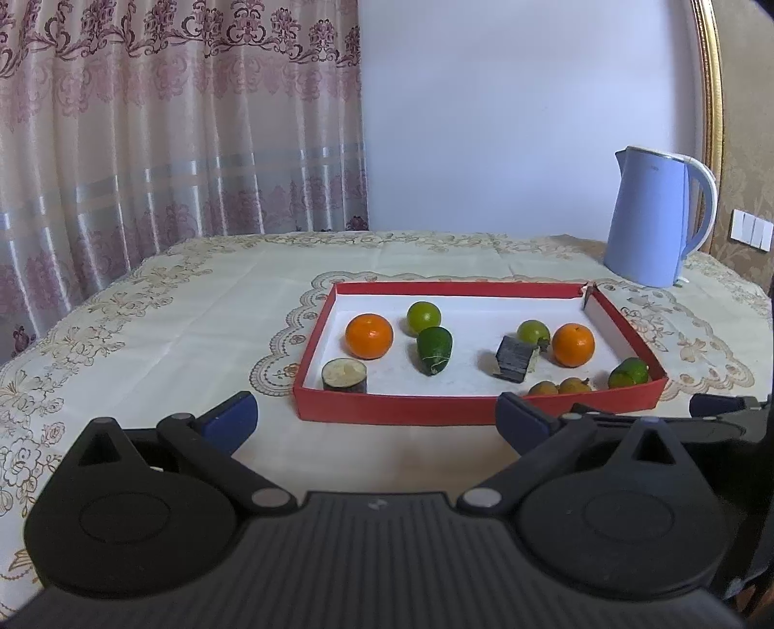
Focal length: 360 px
the dark green oval fruit located at (434, 341) breadth: 29 mm
the light blue electric kettle distance from lens: 458 mm
nearer item, the red tray vs the dark green oval fruit located at (434, 341): the dark green oval fruit
